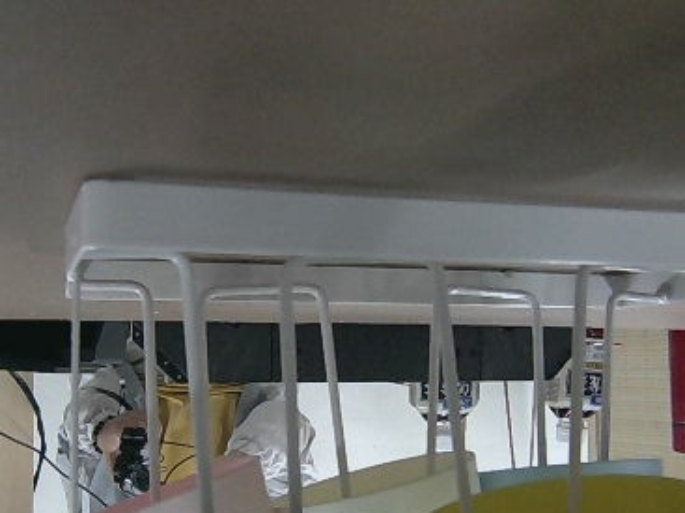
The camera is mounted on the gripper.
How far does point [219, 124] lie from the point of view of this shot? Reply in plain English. Point [219, 124] has a depth from the camera of 0.142 m.
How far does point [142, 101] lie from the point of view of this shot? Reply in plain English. Point [142, 101] has a depth from the camera of 0.130 m.
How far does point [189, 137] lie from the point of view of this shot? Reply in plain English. Point [189, 137] has a depth from the camera of 0.150 m.
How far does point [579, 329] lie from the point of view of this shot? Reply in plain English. Point [579, 329] has a depth from the camera of 0.242 m.
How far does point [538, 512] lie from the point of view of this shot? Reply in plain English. Point [538, 512] has a depth from the camera of 0.240 m.
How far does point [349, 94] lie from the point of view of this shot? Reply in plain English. Point [349, 94] has a depth from the camera of 0.129 m.
